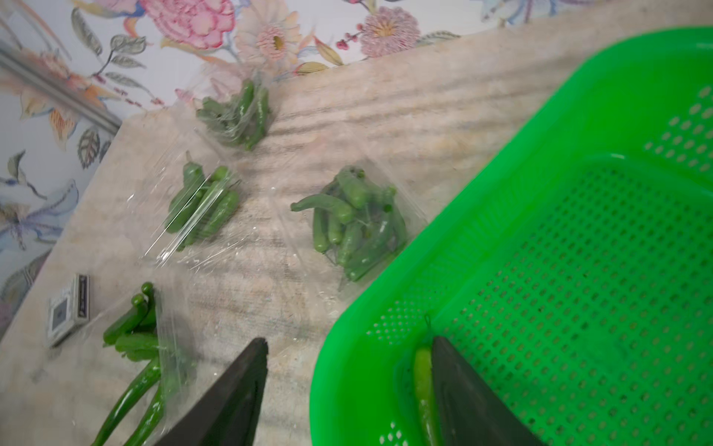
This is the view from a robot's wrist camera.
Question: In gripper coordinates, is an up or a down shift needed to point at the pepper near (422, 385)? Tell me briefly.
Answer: Move the gripper down.

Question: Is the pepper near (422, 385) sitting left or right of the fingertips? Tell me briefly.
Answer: It's right for the pepper near (422, 385).

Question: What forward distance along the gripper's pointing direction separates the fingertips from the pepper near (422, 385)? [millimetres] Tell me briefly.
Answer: About 72 mm.

